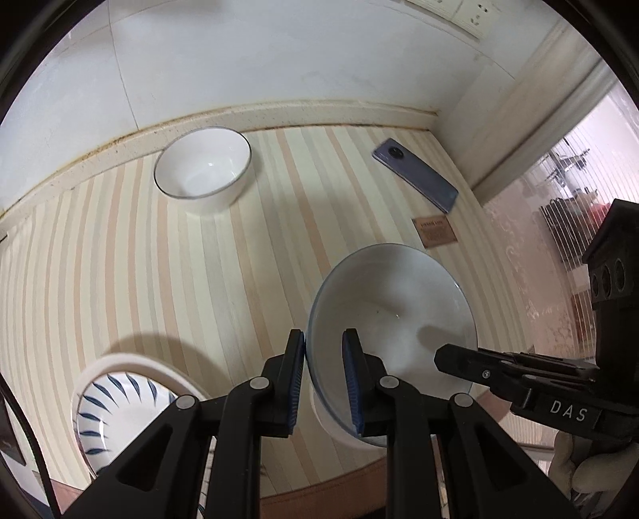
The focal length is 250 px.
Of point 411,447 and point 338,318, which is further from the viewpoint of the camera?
point 338,318

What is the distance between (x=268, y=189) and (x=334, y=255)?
4.74 inches

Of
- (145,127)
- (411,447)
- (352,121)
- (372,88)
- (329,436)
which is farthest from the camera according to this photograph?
(352,121)

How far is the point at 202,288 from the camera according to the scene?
24.2 centimetres

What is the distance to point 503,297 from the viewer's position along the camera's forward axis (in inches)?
12.66

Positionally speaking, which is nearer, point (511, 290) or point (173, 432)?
point (173, 432)

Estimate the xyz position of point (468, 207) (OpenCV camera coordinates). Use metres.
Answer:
(0.263, -0.114, 0.367)

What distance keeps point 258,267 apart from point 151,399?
18.5 centimetres

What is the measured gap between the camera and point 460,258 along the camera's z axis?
32.4cm

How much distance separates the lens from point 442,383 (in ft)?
0.427

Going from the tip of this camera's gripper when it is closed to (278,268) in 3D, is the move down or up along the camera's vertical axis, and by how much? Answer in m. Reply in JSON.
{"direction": "up", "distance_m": 0.038}

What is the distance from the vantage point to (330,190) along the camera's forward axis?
315 mm

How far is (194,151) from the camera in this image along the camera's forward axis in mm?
261

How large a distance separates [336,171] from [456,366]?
293mm

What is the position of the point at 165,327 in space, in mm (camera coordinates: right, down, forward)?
(-165, 61, 219)

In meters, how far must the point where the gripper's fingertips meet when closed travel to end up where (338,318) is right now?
0.016

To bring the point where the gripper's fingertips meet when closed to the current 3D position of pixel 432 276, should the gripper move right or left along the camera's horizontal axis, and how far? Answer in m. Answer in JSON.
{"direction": "right", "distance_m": 0.073}

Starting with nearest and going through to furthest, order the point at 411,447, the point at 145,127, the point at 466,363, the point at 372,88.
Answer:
the point at 411,447
the point at 466,363
the point at 145,127
the point at 372,88

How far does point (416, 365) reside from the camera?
13.8 centimetres

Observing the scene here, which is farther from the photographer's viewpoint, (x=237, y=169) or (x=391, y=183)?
(x=391, y=183)

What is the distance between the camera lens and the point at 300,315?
254 mm

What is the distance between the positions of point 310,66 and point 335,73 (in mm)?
43

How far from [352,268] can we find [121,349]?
26.6 centimetres

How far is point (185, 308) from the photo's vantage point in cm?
23.1

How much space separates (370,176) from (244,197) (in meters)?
0.183

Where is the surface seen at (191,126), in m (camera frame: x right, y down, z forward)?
(-0.189, -0.213, 0.279)

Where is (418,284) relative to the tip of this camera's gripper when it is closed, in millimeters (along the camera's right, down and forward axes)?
(63, -26, 16)
